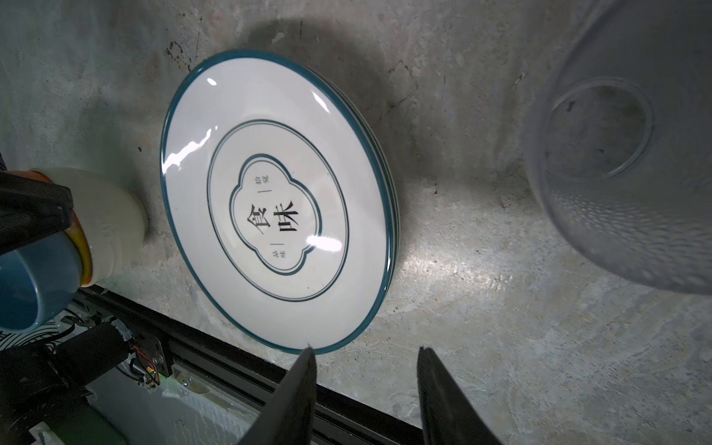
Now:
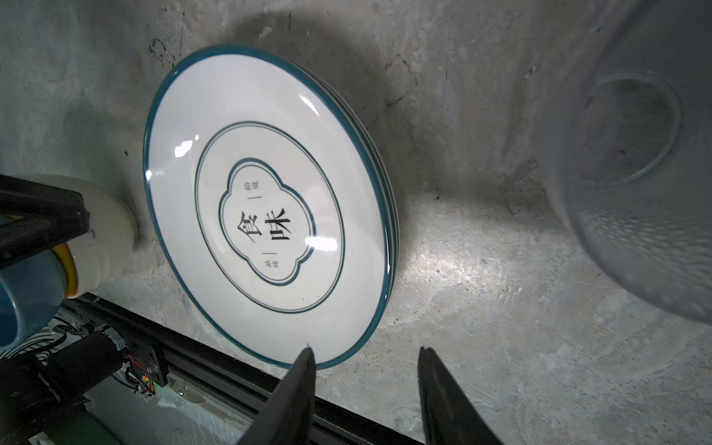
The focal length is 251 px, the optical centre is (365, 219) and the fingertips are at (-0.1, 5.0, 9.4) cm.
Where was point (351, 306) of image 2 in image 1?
[353, 295]
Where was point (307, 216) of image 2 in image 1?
[314, 208]
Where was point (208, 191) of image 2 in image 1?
[220, 185]
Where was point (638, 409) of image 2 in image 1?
[619, 390]
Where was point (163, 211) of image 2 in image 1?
[177, 203]
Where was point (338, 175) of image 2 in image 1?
[343, 169]
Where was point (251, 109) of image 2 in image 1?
[263, 108]
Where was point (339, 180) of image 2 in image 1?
[345, 173]
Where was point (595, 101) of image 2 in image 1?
[576, 105]
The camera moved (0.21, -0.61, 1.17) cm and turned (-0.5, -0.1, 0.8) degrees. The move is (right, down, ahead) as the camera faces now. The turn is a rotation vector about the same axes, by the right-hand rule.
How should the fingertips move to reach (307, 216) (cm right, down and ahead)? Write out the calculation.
Same point in image 1: (314, 208)
Lens distortion: small
Without the rotation = (314, 208) rotated by (0.5, 0.1, -0.8) degrees = (314, 207)
Disparity in y = 207 − 216 = -9 px, too small to triangulate
Estimated depth ≈ 16.5 cm
Right of the camera = (x − centre x) × depth ÷ focal length = (307 − 365) × 16.5 ÷ 251 = -3.8 cm
Down from the camera = (y − centre y) × depth ÷ focal length = (216 − 219) × 16.5 ÷ 251 = -0.2 cm
From the fingertips = (right, down, depth) − fingertips = (-3.8, -0.2, 16.5) − (-0.1, 5.0, 9.4) = (-3.7, -5.2, 7.1) cm
Between the fingers? no
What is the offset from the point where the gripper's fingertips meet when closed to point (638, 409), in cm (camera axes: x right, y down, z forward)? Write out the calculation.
Same point in image 1: (619, 390)
Lens distortion: small
Without the rotation = (619, 390) rotated by (0.5, 0.1, -0.8) degrees = (621, 384)
Disparity in y = 384 − 409 = -25 px
Pixels from centre = 384 − 219 = 165 px
Depth = (focal length × move down − pixels from centre × move ahead) ÷ disparity = (251 × (-0.61) − 165 × 1.17) ÷ (-25) = (-153.11 − 193.05) ÷ (-25) = -346.16 ÷ (-25) = 13.8 cm
Right of the camera ≈ 15.1 cm
Down from the camera ≈ 9.9 cm
From the fingertips = (right, down, depth) − fingertips = (15.1, 9.9, 13.8) − (-0.1, 5.0, 9.4) = (15.2, 4.9, 4.4) cm
Between the fingers? no
